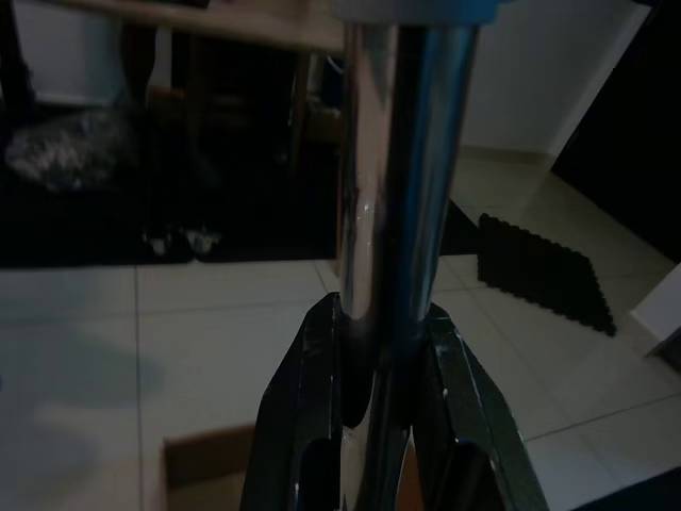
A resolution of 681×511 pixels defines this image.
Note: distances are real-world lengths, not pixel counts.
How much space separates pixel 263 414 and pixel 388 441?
2.9 centimetres

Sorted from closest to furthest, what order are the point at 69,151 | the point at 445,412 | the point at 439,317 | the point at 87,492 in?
1. the point at 445,412
2. the point at 439,317
3. the point at 87,492
4. the point at 69,151

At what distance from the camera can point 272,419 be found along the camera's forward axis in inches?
2.77

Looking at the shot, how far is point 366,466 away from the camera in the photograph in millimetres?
91

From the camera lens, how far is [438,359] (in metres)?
0.08

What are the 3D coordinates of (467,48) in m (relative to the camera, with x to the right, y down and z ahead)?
(0.018, -0.030, 0.060)

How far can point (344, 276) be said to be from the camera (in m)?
0.08

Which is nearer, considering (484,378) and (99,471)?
(484,378)

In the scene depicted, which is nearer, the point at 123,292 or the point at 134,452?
the point at 134,452

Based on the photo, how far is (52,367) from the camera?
88.6 centimetres

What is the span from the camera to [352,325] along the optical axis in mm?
79

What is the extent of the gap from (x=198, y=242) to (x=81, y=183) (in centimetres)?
43.6

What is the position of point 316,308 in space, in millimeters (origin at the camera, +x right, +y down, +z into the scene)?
(-6, 11, 95)

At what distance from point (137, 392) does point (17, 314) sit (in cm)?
33.8

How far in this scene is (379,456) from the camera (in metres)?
0.09

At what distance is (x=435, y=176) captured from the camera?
0.07 m

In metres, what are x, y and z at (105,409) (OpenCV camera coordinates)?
(-0.483, 0.308, 0.860)

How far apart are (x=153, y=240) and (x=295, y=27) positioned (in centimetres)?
64.3

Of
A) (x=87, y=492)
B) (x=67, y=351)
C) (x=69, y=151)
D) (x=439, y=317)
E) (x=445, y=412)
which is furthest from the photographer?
(x=69, y=151)

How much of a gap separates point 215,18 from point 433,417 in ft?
3.12

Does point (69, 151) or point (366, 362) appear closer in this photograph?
point (366, 362)

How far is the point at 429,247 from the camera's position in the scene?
0.07 meters

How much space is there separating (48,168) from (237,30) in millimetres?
812
